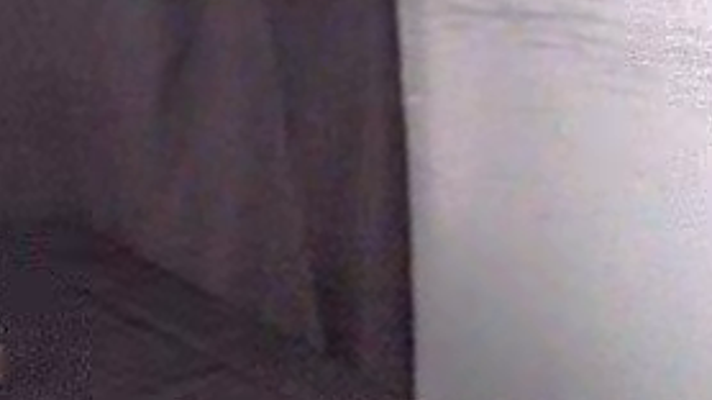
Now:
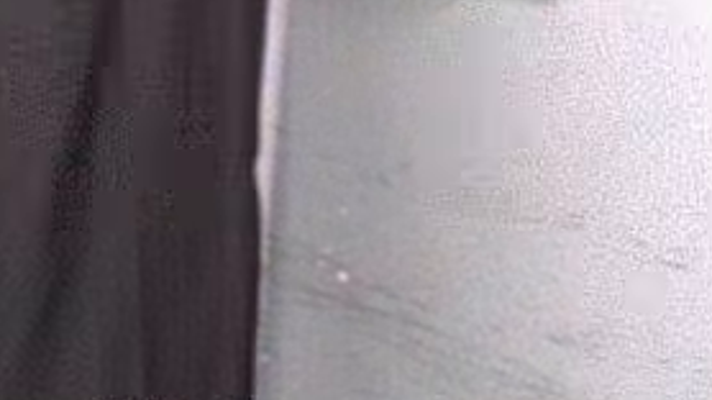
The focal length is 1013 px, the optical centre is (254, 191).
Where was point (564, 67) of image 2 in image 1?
out of view
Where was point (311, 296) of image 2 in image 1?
[458, 16]
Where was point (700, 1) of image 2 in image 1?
out of view
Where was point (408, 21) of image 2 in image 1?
out of view
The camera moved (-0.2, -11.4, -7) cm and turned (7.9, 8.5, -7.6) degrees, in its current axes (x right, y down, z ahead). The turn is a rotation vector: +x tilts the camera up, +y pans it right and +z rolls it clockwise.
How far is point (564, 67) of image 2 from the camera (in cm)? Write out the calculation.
Same point in image 1: out of view, so can't triangulate
Depth by eye: about 75.5 cm
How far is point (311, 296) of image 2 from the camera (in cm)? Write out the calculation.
Same point in image 1: (458, 16)
Lens distortion: small
Corrected for the turn = (458, 16) rotated by (-7.9, -8.5, 7.6) degrees = (315, 177)
Shift in y = 177 - 296 = -119 px
Pixels from centre = 177 - 191 = -14 px
Depth = (focal length * move down - pixels from centre * move ahead) / shift = (1013 * (-11.4) - (-14) * (-7)) / (-119) = (-11548.2 - 98) / (-119) = -11646.2 / (-119) = 97.9 cm
